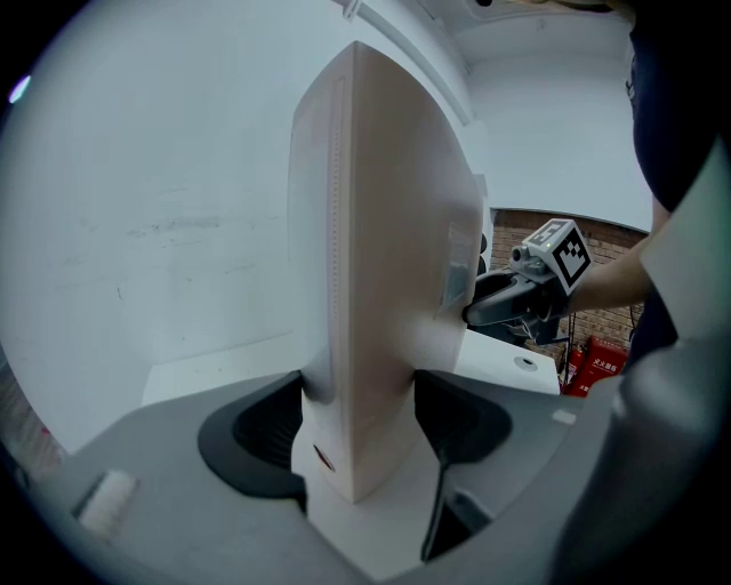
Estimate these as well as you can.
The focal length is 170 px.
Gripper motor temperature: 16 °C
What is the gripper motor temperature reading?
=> 16 °C
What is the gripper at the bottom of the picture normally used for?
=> It is used for grasping and holding objects.
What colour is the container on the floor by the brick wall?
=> Red
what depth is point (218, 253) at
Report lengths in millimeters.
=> 292
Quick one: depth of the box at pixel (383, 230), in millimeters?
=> 61
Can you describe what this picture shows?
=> A gripper holds the edge of a tall, pale object over a white surface, while a person on the right holds another gripper with a black-and-white marker cube on it.
